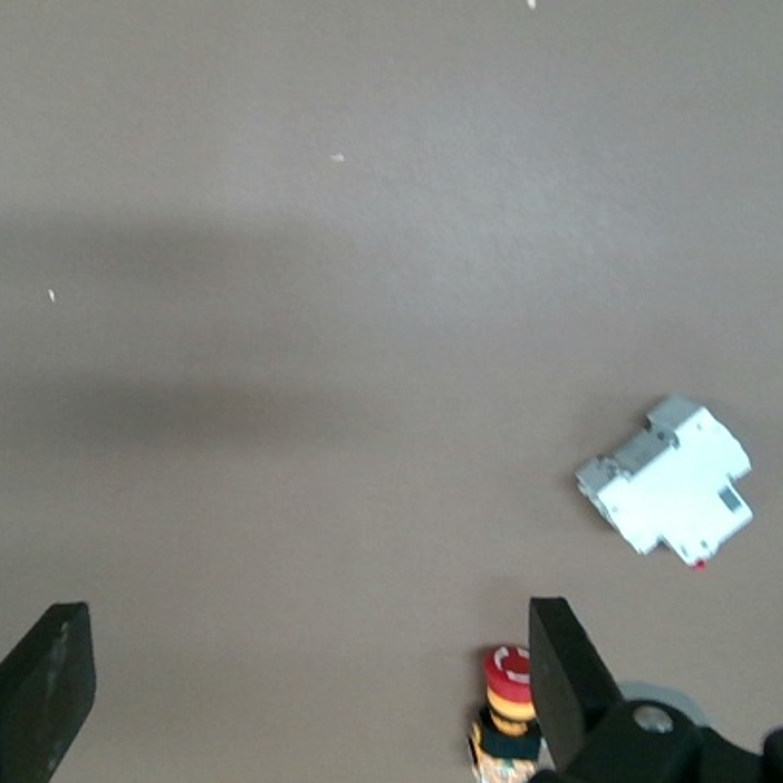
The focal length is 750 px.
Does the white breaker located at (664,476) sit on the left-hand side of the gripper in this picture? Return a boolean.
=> False
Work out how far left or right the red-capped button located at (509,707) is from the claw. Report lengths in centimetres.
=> Roughly 9.6 centimetres right.
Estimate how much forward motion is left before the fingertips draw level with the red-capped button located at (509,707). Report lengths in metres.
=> Estimated 0.224 metres.
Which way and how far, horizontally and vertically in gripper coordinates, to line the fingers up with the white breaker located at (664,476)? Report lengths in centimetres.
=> Move 17.3 centimetres right and 3.7 centimetres down.
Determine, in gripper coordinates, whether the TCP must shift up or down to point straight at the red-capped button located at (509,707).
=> Move the gripper down.
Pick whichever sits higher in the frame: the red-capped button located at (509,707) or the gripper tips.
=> In the frame, the gripper tips appear higher than the red-capped button located at (509,707).
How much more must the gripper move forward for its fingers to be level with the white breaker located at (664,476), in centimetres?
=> About 22.0 centimetres, forward only.
